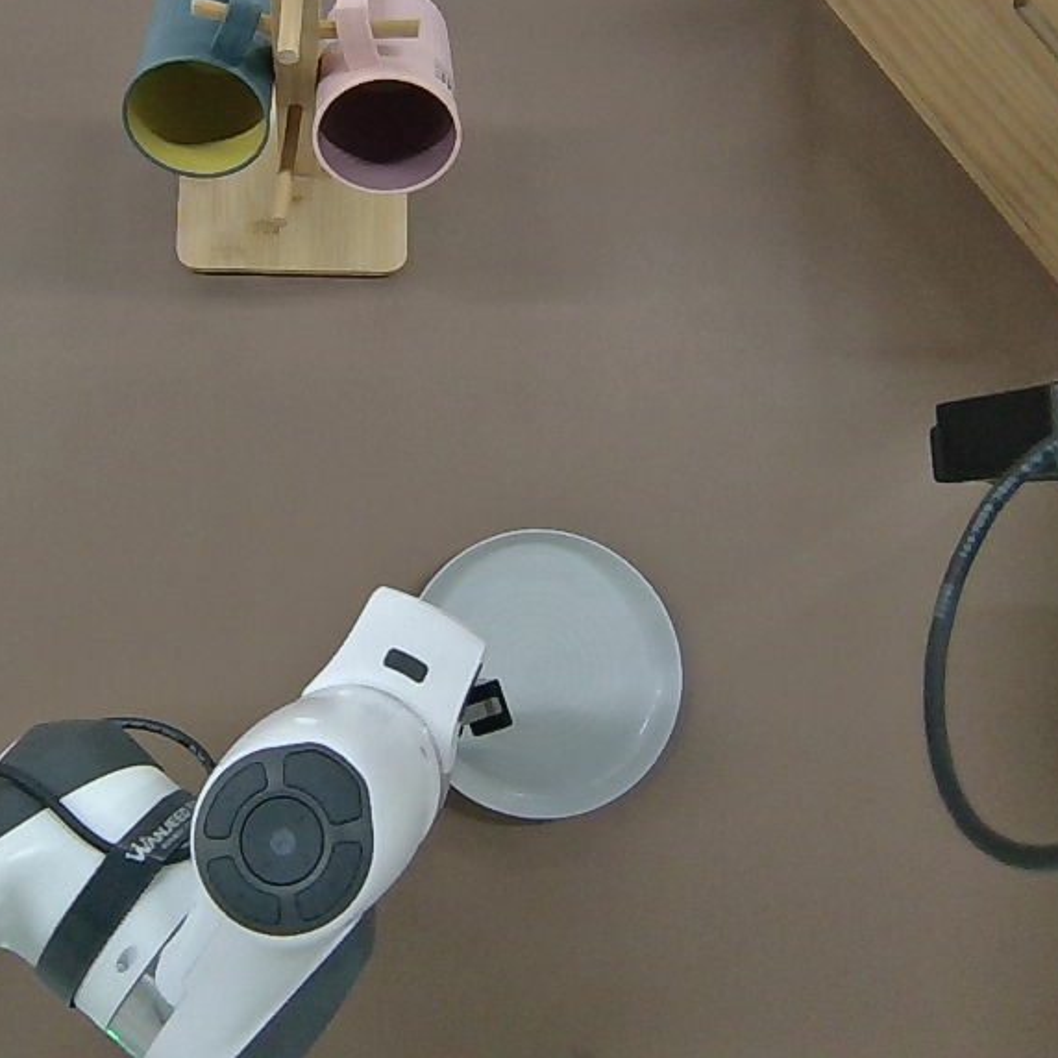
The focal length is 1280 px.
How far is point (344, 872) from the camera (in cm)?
48.1
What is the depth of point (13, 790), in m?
0.539
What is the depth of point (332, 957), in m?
0.521
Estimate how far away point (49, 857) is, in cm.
53.0
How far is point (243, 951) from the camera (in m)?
0.490
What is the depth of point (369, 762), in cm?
50.7
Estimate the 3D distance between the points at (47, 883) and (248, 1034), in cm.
10.2
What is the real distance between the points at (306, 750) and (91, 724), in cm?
12.3
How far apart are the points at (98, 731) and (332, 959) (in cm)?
14.0
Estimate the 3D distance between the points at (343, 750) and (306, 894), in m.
0.055
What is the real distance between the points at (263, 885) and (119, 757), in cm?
11.3
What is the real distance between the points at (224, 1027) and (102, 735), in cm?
13.2
